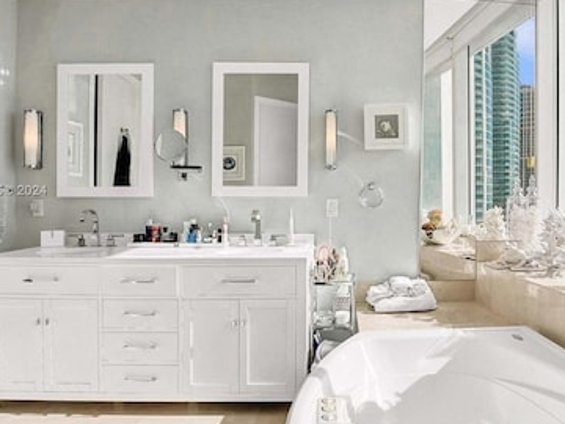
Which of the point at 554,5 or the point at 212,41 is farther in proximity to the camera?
the point at 212,41

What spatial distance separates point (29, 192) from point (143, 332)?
1.34m

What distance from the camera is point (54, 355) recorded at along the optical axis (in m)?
2.82

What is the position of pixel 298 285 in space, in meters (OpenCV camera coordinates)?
(0.09, 0.37, 2.64)

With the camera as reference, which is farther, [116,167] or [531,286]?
[116,167]

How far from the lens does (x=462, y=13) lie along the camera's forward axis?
298 centimetres

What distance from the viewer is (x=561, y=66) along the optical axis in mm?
2604

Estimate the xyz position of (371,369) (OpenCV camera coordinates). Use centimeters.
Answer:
(35, 61, 196)

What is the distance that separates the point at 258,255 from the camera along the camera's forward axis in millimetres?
2777

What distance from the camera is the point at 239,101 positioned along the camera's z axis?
10.6 feet

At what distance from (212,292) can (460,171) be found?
1.61 meters

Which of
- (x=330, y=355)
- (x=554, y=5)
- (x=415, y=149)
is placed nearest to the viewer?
(x=330, y=355)

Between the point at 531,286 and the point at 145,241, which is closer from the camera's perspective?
the point at 531,286

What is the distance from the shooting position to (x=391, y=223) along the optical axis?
3.13 m

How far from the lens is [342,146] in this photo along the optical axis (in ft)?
10.3

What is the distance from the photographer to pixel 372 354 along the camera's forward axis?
2008 mm

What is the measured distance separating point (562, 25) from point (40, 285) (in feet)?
10.2

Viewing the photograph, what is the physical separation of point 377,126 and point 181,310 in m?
1.55

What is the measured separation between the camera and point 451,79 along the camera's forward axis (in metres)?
2.99

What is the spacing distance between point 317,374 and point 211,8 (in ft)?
7.99

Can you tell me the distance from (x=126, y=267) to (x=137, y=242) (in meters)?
0.52

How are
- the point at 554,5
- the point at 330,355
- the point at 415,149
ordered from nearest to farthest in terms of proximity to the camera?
1. the point at 330,355
2. the point at 554,5
3. the point at 415,149

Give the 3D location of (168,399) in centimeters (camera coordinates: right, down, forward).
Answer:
(-57, 96, 275)
